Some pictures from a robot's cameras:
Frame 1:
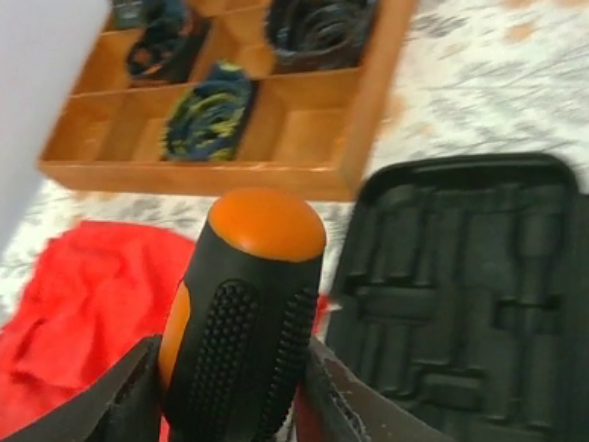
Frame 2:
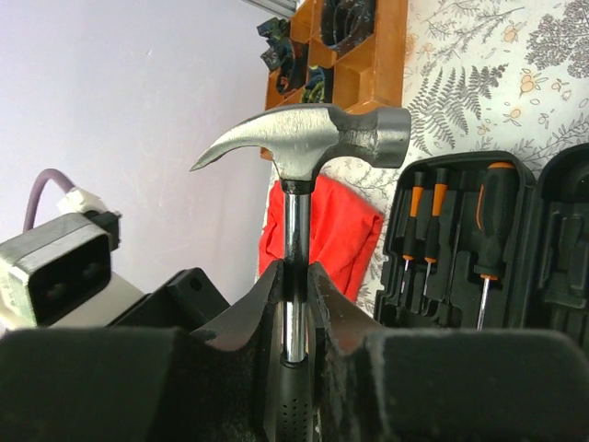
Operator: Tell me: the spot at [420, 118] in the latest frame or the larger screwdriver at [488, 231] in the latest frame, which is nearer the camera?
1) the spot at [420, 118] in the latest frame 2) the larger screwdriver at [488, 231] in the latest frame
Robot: 2
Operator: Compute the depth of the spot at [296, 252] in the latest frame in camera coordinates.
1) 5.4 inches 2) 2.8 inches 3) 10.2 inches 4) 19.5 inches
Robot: 1
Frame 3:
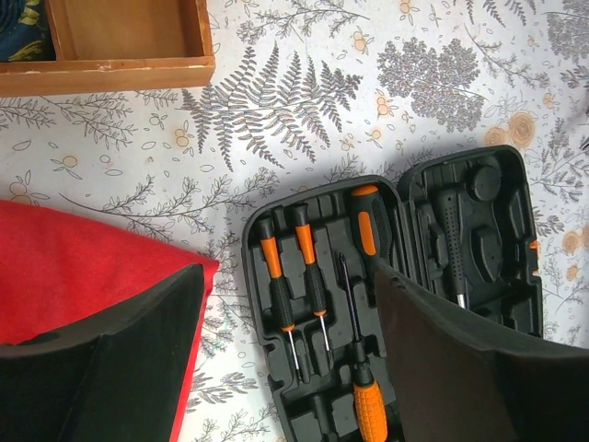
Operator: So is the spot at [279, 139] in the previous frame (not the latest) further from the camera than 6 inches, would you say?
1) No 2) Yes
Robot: 1
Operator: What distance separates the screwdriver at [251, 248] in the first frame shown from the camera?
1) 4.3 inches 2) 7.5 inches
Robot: 1
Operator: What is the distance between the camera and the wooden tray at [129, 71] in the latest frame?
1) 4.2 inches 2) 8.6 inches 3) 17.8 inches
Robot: 2
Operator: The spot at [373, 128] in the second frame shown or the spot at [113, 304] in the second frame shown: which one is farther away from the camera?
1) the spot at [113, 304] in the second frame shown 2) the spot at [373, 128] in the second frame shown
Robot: 1
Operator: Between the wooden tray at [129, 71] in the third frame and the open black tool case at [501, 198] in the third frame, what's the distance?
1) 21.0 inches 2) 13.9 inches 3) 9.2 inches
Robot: 2
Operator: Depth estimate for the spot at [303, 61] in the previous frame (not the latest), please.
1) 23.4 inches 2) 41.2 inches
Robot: 1
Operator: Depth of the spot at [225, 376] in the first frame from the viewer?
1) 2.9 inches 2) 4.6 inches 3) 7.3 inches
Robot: 2
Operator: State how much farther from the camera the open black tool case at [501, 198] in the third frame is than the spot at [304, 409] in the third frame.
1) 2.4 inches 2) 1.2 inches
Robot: 1
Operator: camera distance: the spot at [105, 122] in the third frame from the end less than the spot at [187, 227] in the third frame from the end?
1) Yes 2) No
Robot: 2
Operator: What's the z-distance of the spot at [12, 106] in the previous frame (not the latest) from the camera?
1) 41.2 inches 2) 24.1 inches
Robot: 2
